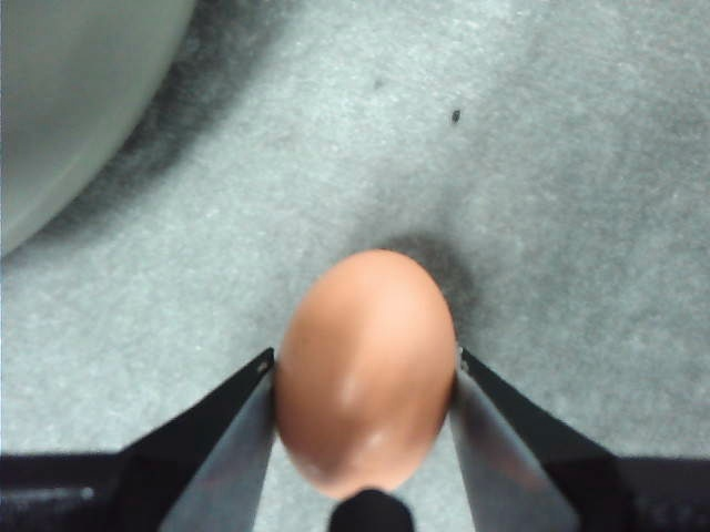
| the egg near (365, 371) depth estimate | 10.0 centimetres |
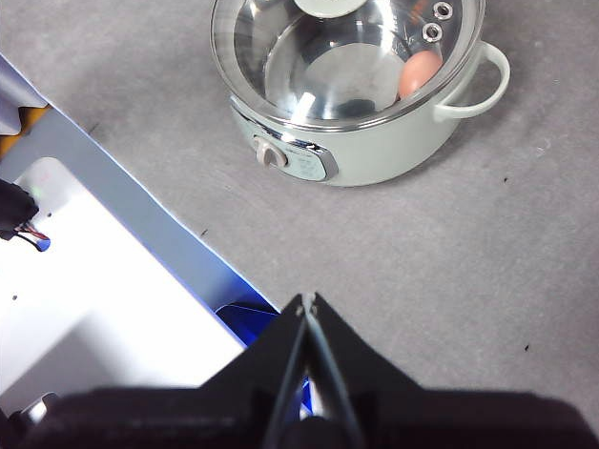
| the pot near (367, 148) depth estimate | 36.9 centimetres |
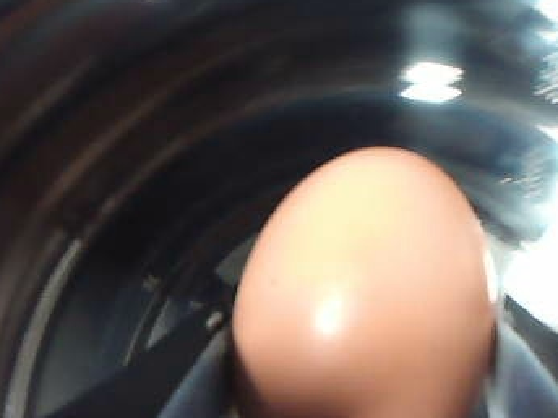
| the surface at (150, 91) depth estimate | 21.5 centimetres |
